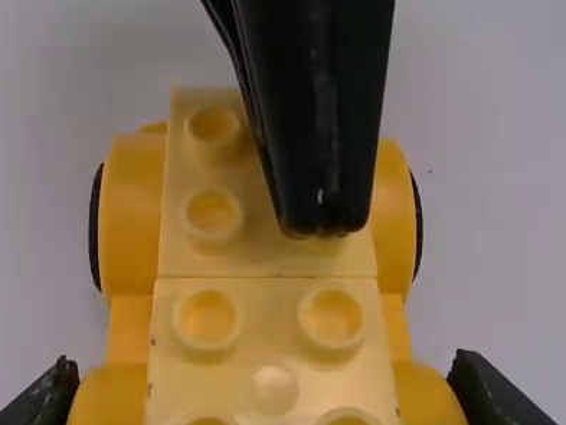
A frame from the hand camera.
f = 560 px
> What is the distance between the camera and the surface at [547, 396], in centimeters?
About 11.7 centimeters.
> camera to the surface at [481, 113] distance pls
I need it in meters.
That's 0.160 meters.
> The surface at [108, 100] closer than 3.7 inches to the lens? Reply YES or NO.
NO
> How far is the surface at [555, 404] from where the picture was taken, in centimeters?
Depth: 11.6 centimeters.
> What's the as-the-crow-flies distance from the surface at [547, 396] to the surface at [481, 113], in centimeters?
Approximately 7.8 centimeters.
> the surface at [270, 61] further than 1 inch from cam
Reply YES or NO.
YES
